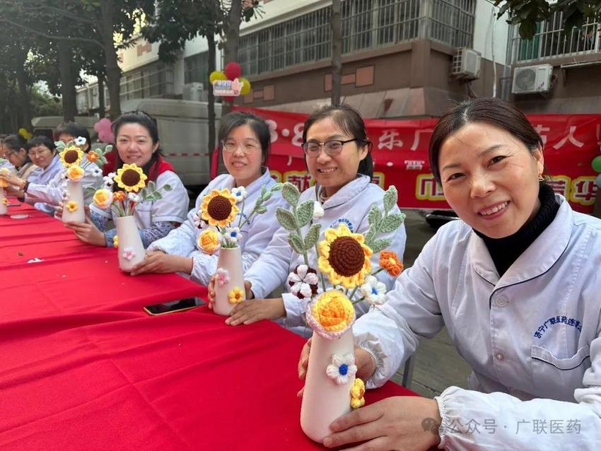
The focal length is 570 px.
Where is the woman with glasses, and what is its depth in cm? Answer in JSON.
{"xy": [338, 207], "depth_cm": 152.6}
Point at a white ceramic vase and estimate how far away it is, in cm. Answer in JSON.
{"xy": [324, 387], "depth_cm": 92.4}
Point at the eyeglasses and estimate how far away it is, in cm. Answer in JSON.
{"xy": [327, 147], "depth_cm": 148.9}
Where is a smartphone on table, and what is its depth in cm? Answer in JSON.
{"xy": [173, 306], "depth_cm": 139.7}
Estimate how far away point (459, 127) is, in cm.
102.2
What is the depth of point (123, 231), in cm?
162.4
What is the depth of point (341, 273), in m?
0.894
